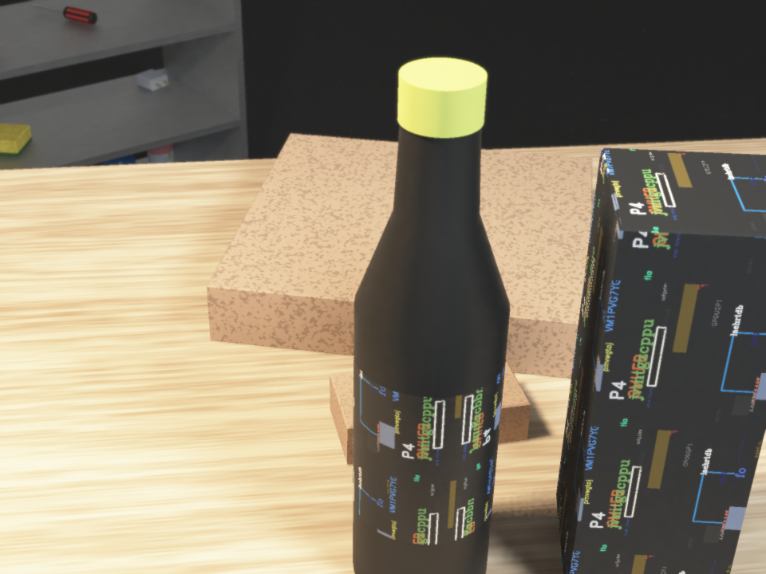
the bottle located at column 430, row 344/pixel column 760, row 480 farther from lens: Pixel column 760, row 480
pixel column 573, row 477 z-depth: 49.1 cm
spatial distance pixel column 601, row 418 to pixel column 464, row 158: 11.9 cm
